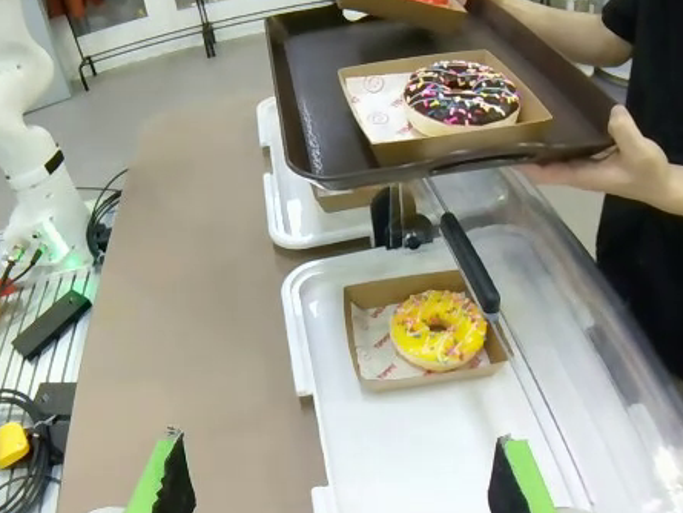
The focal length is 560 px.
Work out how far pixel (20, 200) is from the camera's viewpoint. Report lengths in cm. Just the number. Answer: 91.0
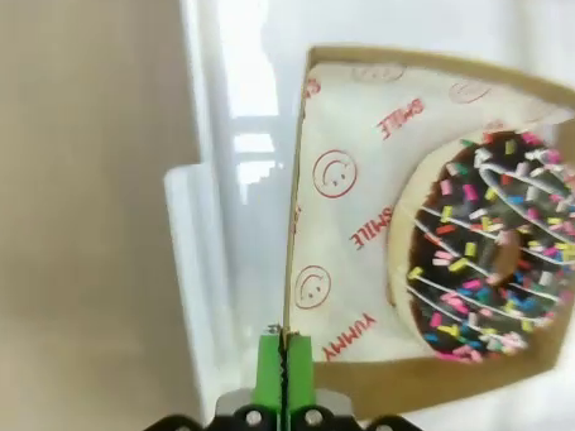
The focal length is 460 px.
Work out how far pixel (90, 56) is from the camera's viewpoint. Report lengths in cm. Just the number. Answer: 19.3
